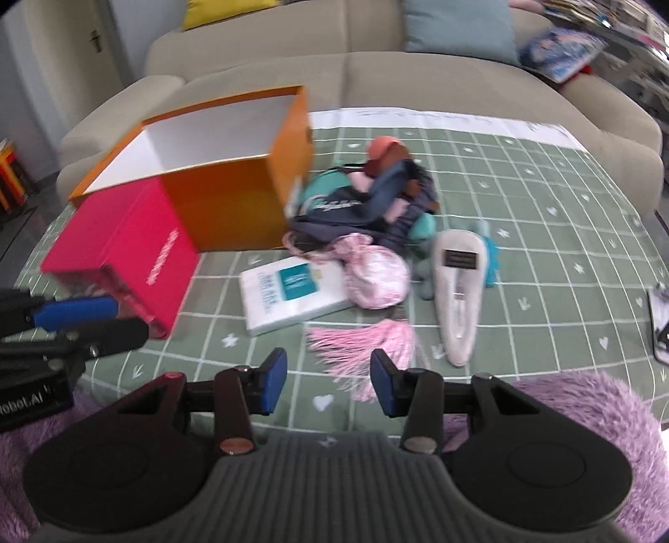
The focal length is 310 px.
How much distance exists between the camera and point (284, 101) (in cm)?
40.0

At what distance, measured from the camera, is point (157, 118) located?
16.14 inches

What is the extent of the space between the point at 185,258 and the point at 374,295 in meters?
0.210

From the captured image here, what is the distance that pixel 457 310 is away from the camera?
0.265m

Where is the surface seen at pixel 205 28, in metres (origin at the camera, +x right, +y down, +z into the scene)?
(-0.547, -1.110, 0.943)

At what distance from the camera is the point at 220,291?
1.048 feet

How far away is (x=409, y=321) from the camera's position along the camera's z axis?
274mm

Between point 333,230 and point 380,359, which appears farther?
point 333,230

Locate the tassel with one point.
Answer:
(368, 346)

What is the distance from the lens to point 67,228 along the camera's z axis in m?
0.245

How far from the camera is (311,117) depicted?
56.5 cm

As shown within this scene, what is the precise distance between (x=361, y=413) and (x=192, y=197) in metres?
0.257

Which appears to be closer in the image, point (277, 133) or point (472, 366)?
point (472, 366)

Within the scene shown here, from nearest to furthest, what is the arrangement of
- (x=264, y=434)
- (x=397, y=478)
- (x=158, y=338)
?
(x=397, y=478)
(x=264, y=434)
(x=158, y=338)

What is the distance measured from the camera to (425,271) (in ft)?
0.937

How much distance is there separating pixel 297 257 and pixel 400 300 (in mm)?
111

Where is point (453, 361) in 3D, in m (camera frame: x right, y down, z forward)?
(0.103, 0.066, 0.243)

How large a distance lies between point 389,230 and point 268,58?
117.2 cm
